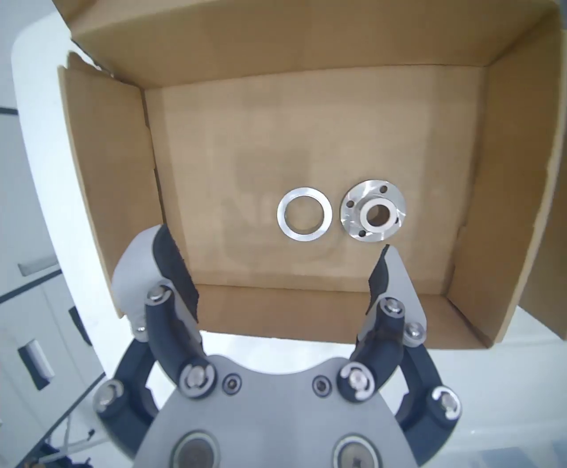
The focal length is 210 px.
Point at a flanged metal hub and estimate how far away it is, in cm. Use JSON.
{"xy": [373, 211], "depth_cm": 18.5}
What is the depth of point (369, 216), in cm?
18.7
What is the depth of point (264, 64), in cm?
16.1
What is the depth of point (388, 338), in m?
0.071
